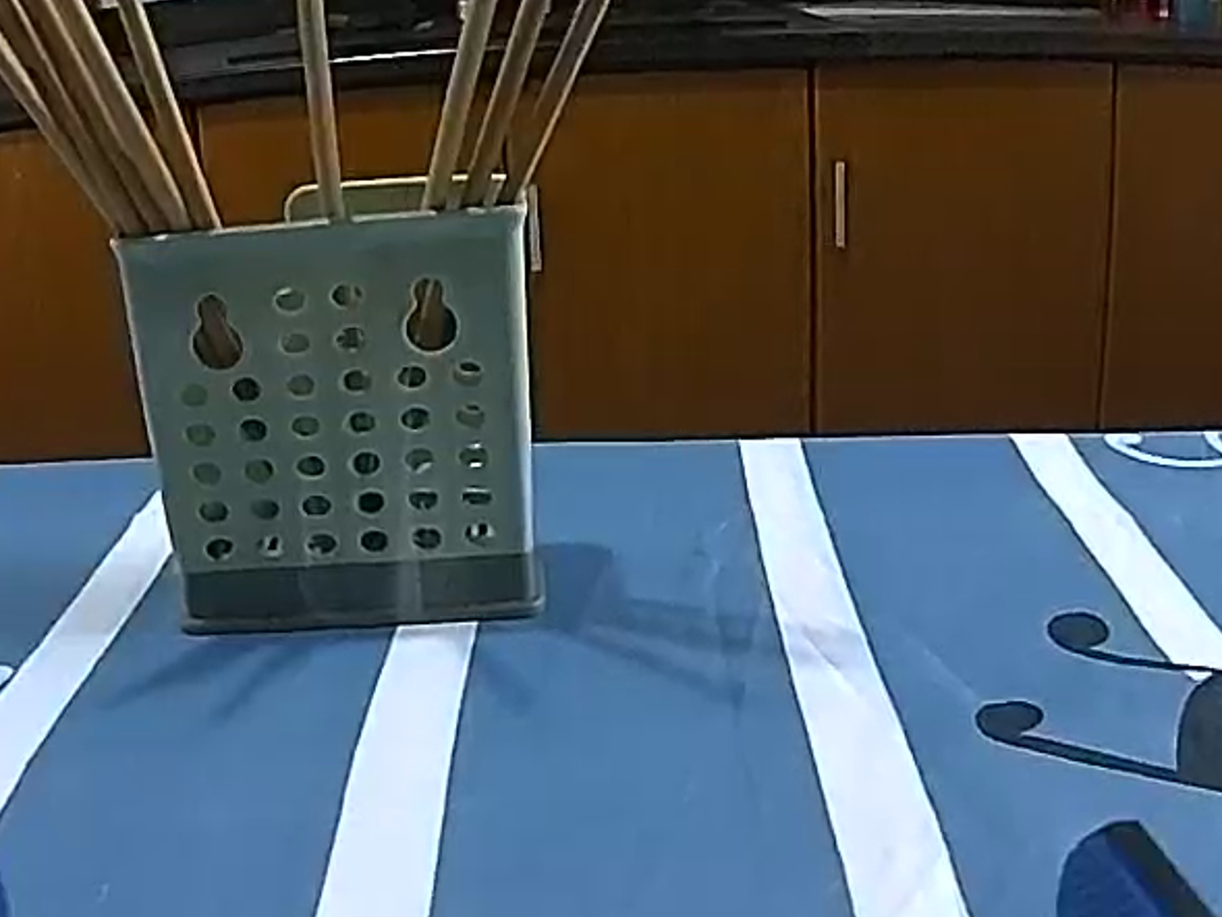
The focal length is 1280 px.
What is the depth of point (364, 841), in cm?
33.0
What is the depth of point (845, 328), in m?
1.610
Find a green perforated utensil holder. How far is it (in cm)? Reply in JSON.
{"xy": [328, 380], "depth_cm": 40.9}
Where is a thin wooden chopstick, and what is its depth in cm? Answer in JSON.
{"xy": [513, 71], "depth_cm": 36.1}
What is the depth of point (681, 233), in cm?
155.8
